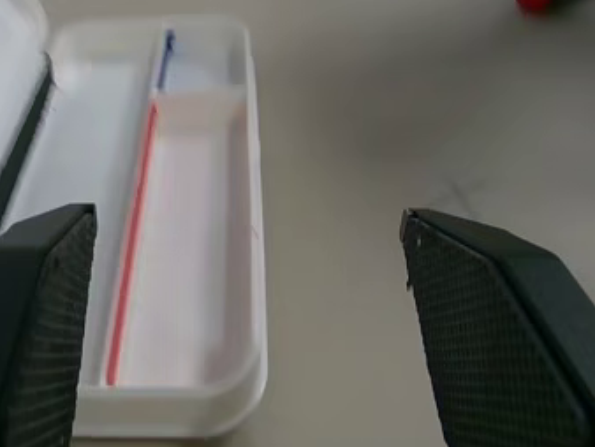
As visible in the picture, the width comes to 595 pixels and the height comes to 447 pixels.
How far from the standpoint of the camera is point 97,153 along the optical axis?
24.9 cm

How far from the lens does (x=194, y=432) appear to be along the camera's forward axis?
0.160 metres

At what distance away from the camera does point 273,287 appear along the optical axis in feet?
0.667

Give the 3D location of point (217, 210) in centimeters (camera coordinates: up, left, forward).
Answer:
(0.4, 2.7, 22.8)

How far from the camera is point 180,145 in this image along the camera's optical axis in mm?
251

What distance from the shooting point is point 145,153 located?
244 mm

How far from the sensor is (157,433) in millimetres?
160

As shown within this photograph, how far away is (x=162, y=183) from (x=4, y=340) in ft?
0.573

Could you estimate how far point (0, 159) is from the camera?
229 millimetres

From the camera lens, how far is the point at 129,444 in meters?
0.165

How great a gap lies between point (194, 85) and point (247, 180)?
75 millimetres

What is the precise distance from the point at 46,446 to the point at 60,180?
18.1 centimetres

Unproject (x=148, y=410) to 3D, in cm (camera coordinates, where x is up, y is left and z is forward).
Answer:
(-4.2, 3.3, 15.5)

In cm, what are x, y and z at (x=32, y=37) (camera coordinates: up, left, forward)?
(7.6, 10.8, 27.0)

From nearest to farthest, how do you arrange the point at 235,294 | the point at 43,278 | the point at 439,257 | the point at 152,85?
the point at 43,278, the point at 439,257, the point at 235,294, the point at 152,85

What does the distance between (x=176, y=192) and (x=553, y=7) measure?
0.222 m

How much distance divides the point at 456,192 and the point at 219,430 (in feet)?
0.398

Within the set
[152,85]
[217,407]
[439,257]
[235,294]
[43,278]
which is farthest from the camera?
[152,85]

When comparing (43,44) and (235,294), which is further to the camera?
(43,44)

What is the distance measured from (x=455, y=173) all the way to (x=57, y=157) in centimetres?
14.3

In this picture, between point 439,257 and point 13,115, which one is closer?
point 439,257

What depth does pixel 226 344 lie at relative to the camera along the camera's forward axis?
0.622ft

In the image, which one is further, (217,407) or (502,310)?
(217,407)
